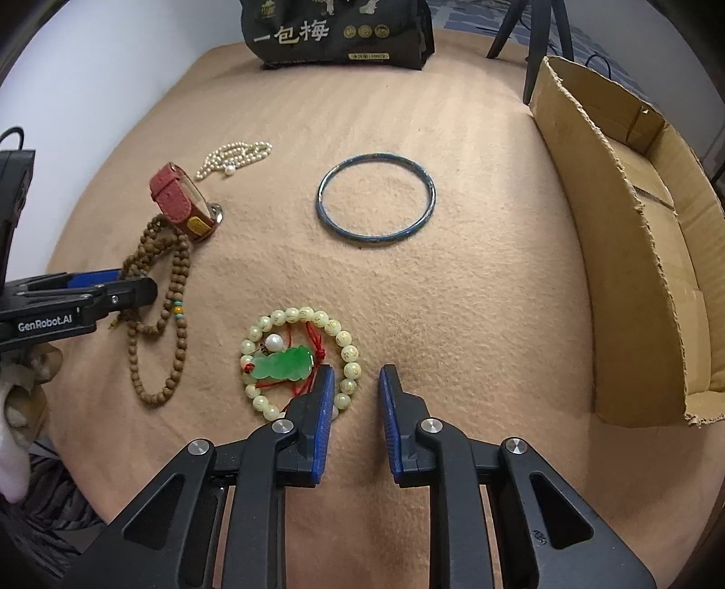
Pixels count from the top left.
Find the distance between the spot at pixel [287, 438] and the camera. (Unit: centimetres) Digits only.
7.2

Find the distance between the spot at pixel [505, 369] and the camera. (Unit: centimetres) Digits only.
11.4

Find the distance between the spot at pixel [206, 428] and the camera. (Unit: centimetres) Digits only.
12.6

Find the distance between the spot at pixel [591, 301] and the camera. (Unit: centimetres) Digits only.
11.2

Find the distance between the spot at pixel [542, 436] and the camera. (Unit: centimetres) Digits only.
10.0

